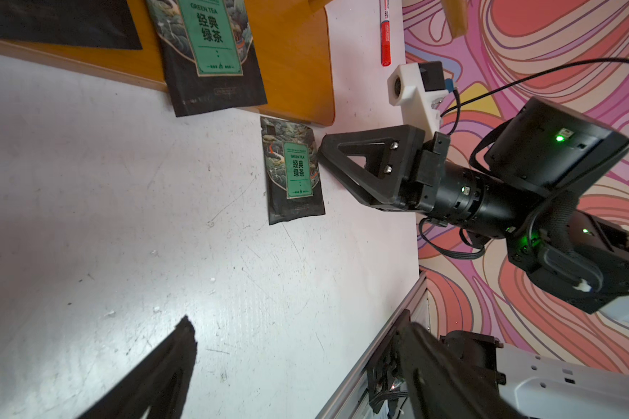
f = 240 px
(1) The gripper must shift which way to line up with the green label at (x=214, y=40), left or right?
Solution: Left.
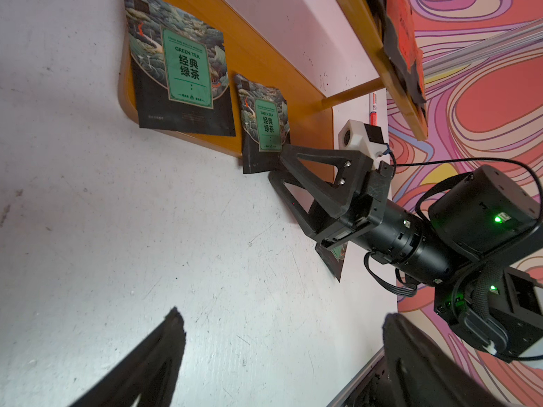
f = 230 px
(2) The gripper must shift which way to line up with the green label at (x=186, y=55), left or right?
Solution: Left.
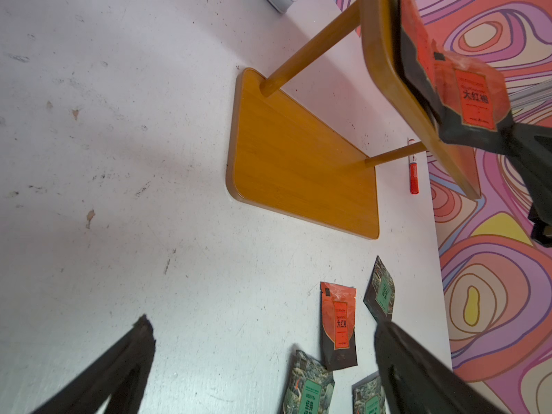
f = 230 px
(3) The gripper must shift which way to line up with the green tea bag at (x=309, y=388), left or right?
Solution: Right.
